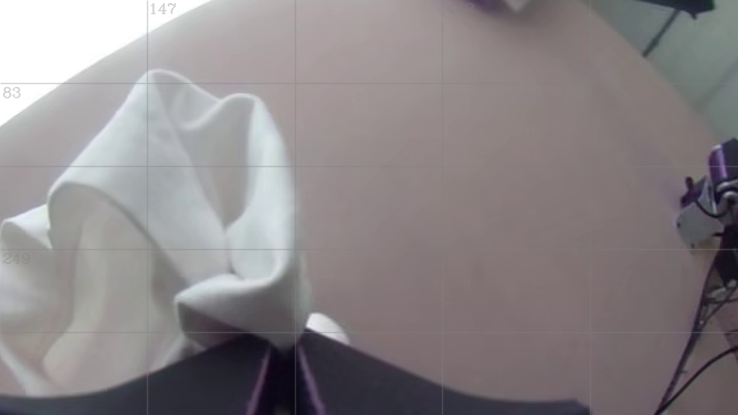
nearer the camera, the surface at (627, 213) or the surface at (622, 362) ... the surface at (622, 362)
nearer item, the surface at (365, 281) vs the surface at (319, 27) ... the surface at (365, 281)
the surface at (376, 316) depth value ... 38.3 centimeters
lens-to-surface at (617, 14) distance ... 84.4 centimeters
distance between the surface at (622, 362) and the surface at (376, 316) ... 29.3 centimeters
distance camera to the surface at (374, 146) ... 46.3 centimeters
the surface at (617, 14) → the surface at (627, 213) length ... 62.0 centimeters
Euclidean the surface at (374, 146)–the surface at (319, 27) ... 19.3 centimeters
